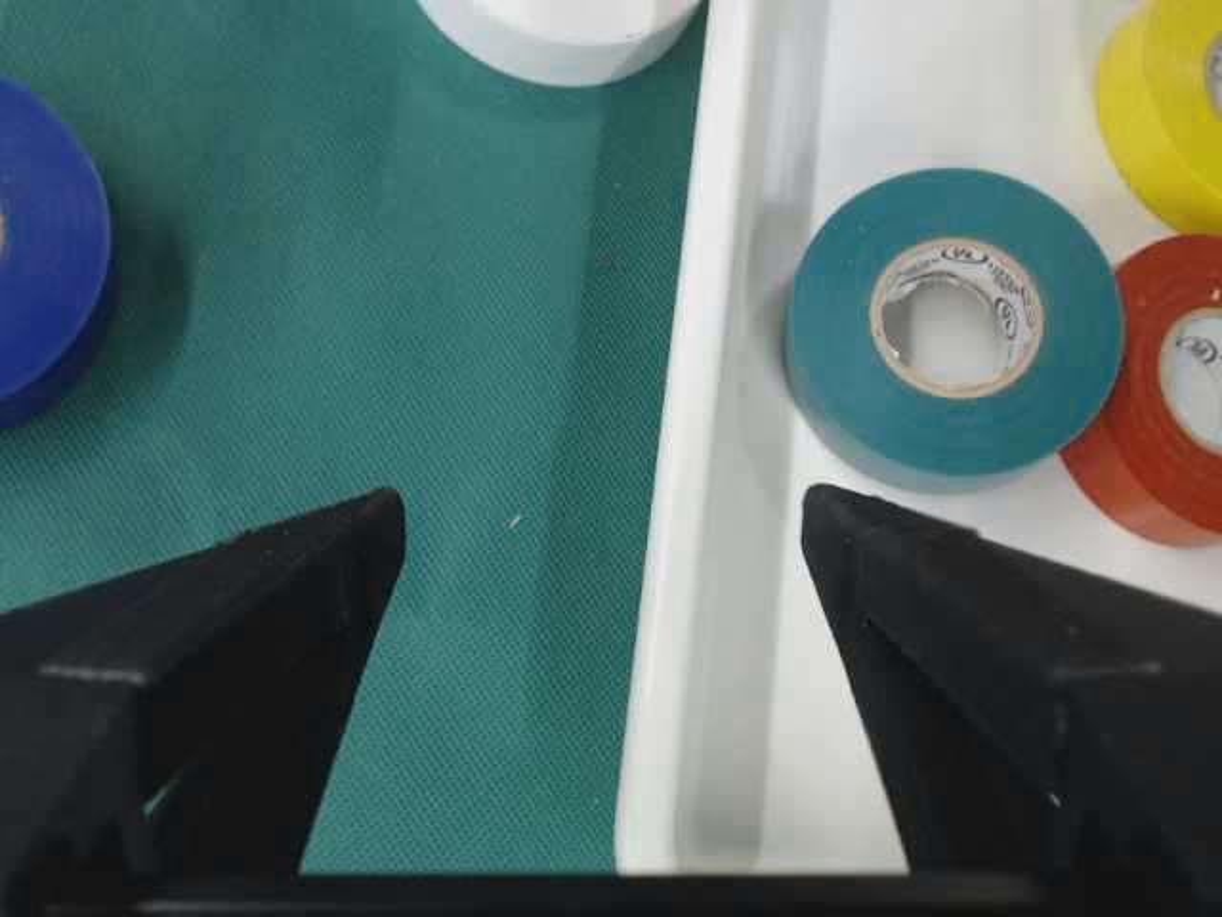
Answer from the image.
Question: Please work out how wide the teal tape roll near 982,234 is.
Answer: 7.3 cm

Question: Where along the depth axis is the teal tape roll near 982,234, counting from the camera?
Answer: 27.4 cm

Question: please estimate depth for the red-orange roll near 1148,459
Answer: 27.7 cm

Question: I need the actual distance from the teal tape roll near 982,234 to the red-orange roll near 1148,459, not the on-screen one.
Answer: 6.3 cm

